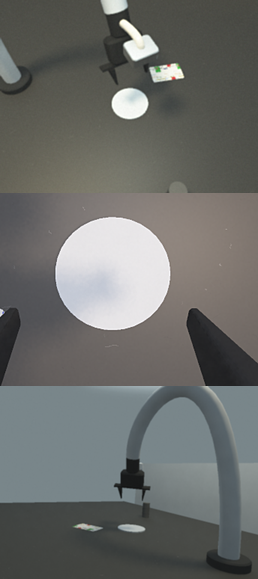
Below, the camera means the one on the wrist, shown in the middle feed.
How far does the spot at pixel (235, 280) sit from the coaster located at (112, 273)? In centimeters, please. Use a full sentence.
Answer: The actual distance between the coaster located at (112, 273) and the spot at pixel (235, 280) is close to 9.9cm.
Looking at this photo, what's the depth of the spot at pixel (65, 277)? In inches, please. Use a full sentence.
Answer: The z-distance from the camera to the spot at pixel (65, 277) is 7.6in.
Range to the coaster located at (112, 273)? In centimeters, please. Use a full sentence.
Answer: In camera coordinates, the coaster located at (112, 273) has a depth of 19.5cm.
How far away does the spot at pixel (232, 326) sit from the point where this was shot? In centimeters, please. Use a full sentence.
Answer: The estimated depth of the spot at pixel (232, 326) from the camera is 22.0cm.
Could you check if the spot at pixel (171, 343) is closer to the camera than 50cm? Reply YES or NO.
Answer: YES
